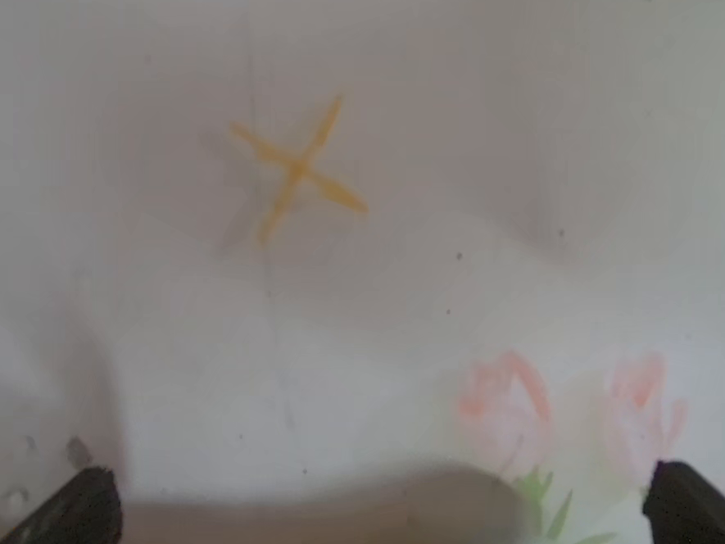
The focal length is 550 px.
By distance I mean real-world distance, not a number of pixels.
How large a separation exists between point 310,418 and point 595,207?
78mm

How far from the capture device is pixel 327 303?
11.4cm

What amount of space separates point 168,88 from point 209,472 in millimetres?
68

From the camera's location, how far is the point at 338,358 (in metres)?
0.116

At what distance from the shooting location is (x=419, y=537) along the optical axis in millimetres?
127

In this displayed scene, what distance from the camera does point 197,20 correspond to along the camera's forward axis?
98mm

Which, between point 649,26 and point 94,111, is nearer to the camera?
point 94,111

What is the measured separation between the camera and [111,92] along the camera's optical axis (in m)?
0.097

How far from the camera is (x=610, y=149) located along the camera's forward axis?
12.5 cm

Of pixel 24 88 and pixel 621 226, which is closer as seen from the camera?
pixel 24 88

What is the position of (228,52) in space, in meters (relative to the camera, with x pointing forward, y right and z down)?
(0.101, -0.025, -0.039)

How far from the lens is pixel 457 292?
0.120m

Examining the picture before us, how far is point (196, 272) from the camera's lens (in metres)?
0.106

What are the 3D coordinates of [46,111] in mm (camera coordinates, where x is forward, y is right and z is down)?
(96, -54, -26)

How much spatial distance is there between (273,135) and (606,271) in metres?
0.083

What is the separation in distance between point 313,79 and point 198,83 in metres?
0.021

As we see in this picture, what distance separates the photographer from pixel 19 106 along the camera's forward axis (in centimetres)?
9.4

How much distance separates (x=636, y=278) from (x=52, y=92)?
0.129 metres

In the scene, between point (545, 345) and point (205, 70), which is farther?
point (545, 345)

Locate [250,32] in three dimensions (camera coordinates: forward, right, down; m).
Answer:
(0.101, -0.021, -0.043)

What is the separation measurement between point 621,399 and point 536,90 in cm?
7.3
